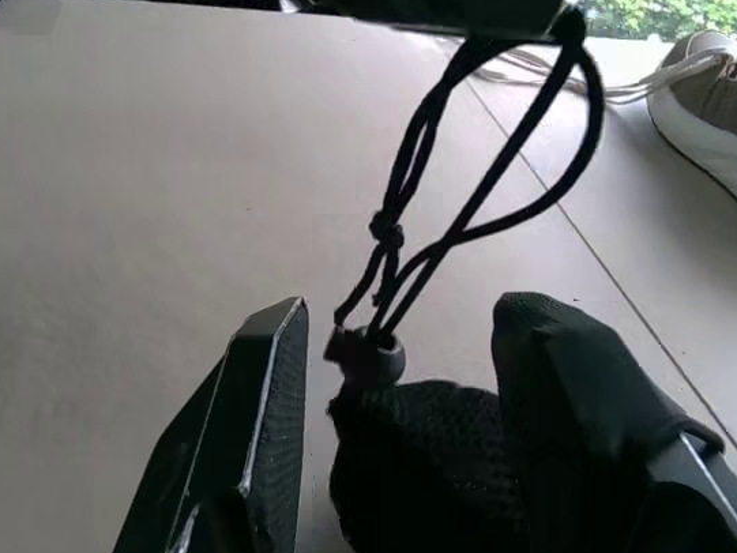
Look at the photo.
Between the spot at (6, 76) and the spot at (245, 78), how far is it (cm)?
16.6 cm.
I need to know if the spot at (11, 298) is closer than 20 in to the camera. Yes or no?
Yes.
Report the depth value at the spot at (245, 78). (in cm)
41.9 cm.
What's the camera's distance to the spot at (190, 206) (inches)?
11.5 in.
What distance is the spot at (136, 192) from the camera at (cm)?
29.2 cm.
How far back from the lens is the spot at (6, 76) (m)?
0.363 m.
